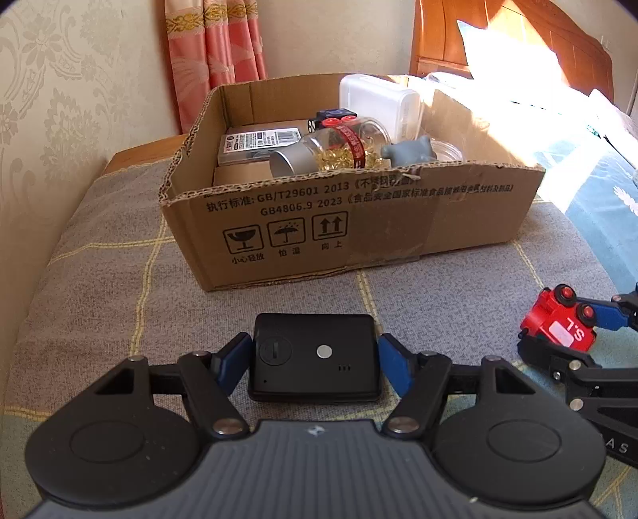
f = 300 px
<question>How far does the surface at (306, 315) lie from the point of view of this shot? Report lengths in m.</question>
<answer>0.157</answer>
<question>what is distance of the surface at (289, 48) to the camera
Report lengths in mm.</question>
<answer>1031</answer>
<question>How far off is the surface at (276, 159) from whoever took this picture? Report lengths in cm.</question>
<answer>20.2</answer>
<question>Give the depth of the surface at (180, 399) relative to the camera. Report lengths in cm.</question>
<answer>14.1</answer>
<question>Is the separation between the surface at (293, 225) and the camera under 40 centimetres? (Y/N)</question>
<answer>Y</answer>
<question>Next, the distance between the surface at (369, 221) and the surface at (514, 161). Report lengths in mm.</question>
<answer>142</answer>
